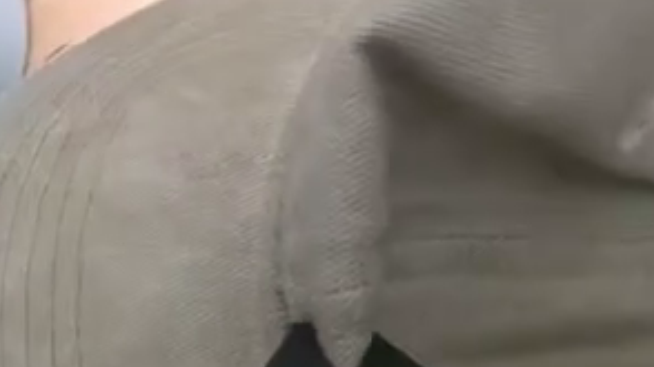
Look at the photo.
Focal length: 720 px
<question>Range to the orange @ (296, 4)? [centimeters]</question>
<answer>not found</answer>
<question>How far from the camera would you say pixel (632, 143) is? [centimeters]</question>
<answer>12.7</answer>
